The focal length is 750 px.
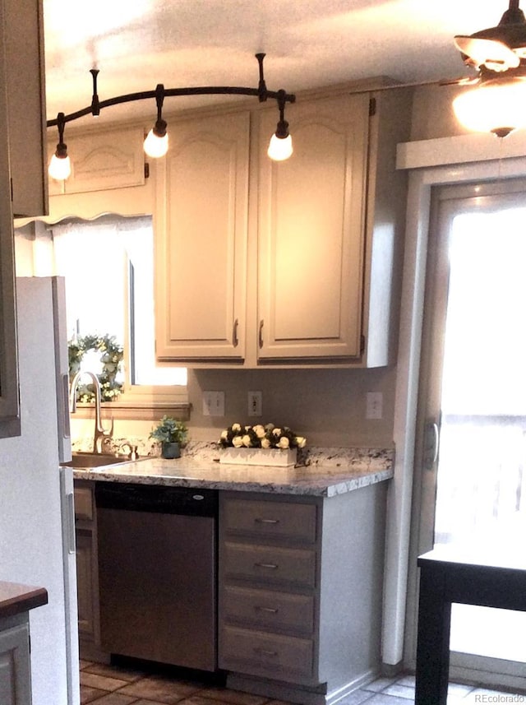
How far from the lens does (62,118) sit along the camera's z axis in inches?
122

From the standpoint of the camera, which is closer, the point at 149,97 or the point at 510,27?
the point at 510,27

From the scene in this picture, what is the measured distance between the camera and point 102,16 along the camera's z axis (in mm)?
2482

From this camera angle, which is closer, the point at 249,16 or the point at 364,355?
the point at 249,16

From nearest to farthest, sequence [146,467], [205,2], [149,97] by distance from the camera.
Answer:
[205,2]
[149,97]
[146,467]

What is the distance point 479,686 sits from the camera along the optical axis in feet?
10.5

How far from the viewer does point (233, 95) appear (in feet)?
10.9

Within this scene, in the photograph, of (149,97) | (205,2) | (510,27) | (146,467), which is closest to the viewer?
(510,27)

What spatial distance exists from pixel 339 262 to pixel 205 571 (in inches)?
55.8

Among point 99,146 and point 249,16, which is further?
point 99,146

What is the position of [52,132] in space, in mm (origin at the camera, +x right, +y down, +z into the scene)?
(-1107, -1152, 3926)

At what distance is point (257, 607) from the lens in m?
3.03

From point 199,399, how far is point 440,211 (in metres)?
1.50

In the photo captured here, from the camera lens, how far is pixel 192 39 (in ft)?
8.86

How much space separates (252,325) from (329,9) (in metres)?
1.40

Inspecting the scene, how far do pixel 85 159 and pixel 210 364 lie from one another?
1298mm

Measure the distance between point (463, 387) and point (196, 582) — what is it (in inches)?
56.3

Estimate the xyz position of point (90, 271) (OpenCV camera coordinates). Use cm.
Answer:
(-98, -46, 425)

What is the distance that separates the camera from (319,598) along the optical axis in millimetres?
2916

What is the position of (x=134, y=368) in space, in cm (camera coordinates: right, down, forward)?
(-71, 9, 411)

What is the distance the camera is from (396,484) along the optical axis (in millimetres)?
3338

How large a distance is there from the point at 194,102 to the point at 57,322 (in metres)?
1.42

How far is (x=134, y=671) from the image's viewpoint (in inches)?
132
